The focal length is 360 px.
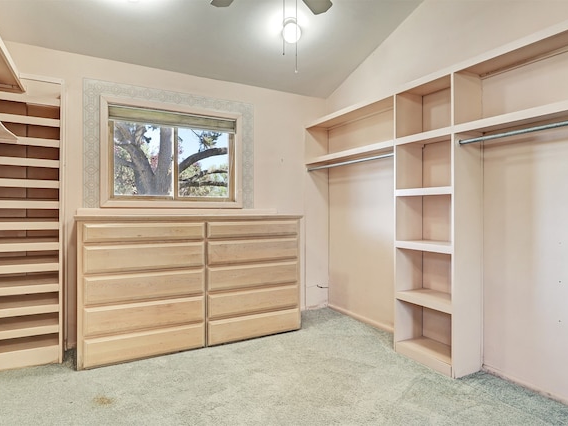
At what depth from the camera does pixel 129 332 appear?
2.64m

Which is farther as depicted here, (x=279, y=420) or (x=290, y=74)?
(x=290, y=74)

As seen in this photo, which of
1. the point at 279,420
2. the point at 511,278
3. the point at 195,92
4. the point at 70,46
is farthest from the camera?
the point at 195,92

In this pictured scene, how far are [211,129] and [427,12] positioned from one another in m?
2.13

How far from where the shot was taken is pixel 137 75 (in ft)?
10.4

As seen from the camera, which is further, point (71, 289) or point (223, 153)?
point (223, 153)

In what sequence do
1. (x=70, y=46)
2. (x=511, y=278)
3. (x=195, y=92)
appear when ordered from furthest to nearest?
(x=195, y=92) > (x=70, y=46) > (x=511, y=278)

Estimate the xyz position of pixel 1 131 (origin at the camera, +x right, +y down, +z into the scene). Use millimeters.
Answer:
(-1792, -518, 2342)

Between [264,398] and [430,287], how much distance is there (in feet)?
5.18

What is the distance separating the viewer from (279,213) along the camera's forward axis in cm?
385

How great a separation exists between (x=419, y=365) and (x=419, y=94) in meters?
2.07

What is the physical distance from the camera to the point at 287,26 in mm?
2928

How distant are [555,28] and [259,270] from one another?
2.51 metres

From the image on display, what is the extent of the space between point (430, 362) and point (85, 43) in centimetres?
352

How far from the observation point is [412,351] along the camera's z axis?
105 inches

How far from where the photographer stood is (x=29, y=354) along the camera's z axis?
2.54 m

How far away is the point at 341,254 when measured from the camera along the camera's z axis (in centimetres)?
393

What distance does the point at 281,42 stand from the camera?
3.20m

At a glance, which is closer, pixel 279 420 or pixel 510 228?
pixel 279 420

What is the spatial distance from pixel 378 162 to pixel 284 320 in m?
1.70

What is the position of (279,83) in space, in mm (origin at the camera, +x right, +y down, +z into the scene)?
(-44, -1328, 3707)

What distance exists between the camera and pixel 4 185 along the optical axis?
250 cm

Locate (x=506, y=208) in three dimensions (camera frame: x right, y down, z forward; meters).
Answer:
(1.46, -0.03, 2.34)
